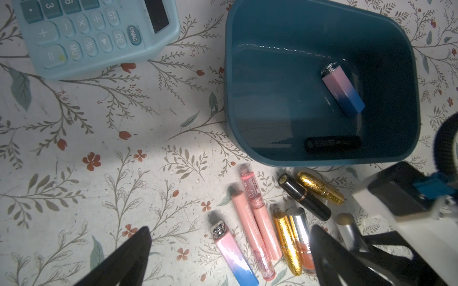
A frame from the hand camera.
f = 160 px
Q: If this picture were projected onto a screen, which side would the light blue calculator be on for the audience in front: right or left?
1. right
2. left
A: 2. left
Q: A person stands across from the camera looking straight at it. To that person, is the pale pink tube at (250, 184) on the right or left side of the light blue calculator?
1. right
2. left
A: 2. left
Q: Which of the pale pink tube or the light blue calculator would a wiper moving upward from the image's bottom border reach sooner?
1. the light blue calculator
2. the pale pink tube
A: 2. the pale pink tube
